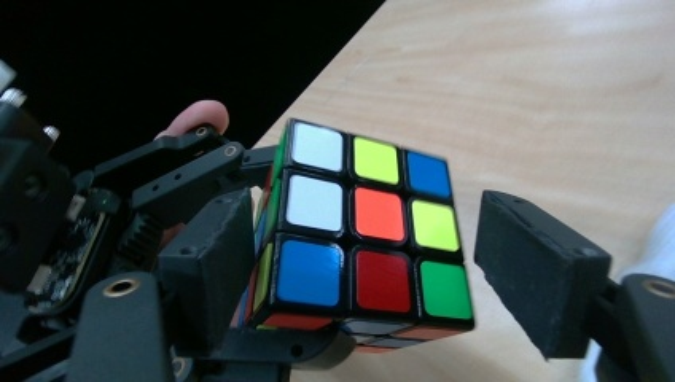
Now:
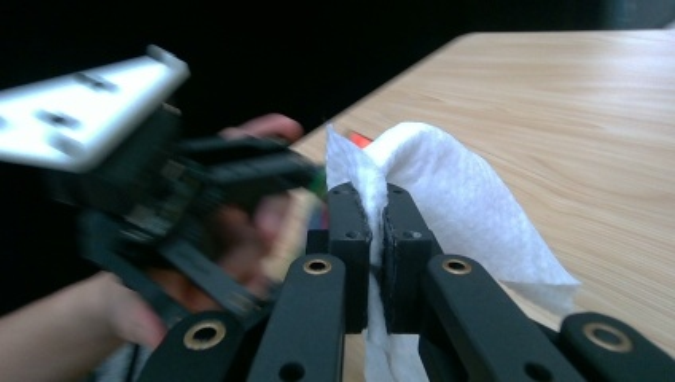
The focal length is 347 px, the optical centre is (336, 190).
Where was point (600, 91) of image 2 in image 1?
out of view
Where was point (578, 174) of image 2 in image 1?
[554, 82]
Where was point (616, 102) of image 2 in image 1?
[576, 0]
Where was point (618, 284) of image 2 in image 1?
[620, 181]
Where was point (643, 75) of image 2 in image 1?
out of view
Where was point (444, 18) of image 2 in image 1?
out of view
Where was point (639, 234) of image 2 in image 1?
[629, 125]
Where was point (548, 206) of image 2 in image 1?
[531, 122]
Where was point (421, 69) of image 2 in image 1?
[372, 23]
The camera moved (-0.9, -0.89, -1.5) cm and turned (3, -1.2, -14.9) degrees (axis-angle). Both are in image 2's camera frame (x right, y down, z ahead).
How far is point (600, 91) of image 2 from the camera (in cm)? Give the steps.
Match in image 1: out of view, so can't triangulate
Depth ≈ 33.1 cm
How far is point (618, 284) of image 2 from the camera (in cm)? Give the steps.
Match in image 1: (620, 181)
Lens distortion: small
Without the rotation = (620, 181) rotated by (-3, 1.2, 14.9) degrees = (624, 275)
Parallax in y = 275 - 284 = -9 px, too small to triangulate
Depth ≈ 19.5 cm
